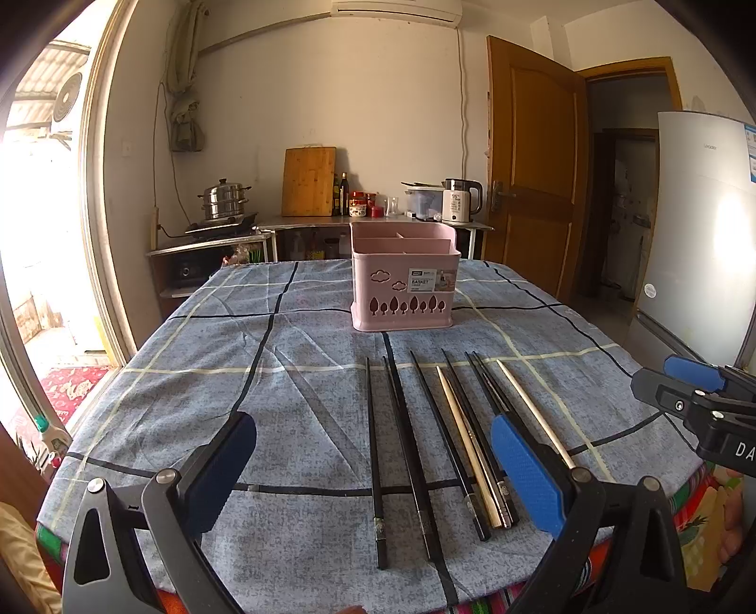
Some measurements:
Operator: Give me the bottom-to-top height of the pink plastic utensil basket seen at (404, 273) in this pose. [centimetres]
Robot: It's 12.4 cm tall.
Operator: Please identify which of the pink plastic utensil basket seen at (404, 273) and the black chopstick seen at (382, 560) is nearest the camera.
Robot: Going with the black chopstick.
